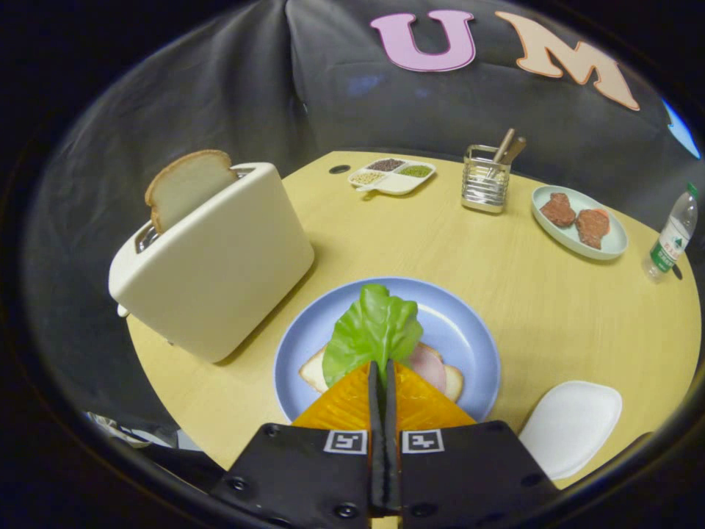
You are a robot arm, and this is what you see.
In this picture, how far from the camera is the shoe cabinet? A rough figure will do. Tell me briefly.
This photo doesn't show any shoe cabinet.
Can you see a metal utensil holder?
yep
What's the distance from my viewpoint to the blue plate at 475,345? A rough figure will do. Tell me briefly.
195 mm, roughly.
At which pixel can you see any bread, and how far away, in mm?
315,371, 196 mm
